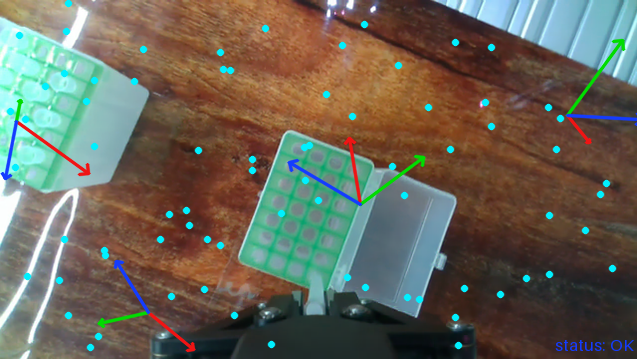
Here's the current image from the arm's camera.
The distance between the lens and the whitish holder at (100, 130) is 44 centimeters.
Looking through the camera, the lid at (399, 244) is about 51 centimeters away.
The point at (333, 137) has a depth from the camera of 53 centimeters.
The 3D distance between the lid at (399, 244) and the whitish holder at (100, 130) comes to 33 centimeters.
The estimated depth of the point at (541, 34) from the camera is 54 centimeters.
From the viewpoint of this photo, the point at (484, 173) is 53 centimeters away.
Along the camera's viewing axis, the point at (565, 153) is 54 centimeters out.
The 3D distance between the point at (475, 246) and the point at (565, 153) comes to 15 centimeters.
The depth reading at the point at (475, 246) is 53 centimeters.
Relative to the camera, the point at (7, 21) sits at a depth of 40 centimeters.
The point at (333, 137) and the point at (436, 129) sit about 12 centimeters from each other.
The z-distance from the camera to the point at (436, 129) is 53 centimeters.
